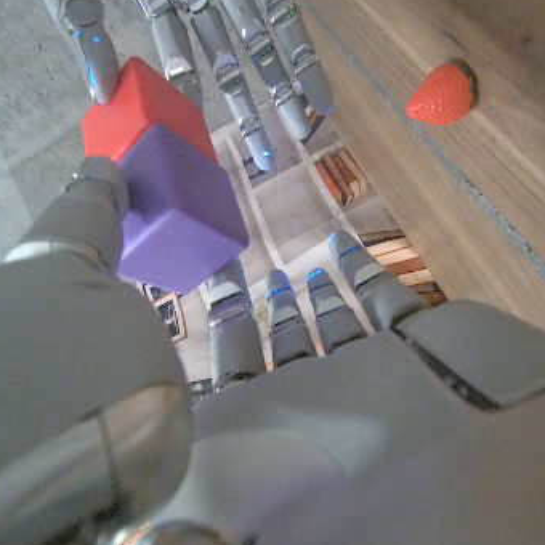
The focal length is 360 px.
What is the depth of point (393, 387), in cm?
6.4
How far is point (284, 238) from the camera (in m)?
0.727
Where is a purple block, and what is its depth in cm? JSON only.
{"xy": [185, 231], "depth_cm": 12.9}
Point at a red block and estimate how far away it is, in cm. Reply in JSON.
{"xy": [149, 103], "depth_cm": 14.6}
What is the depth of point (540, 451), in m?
0.051
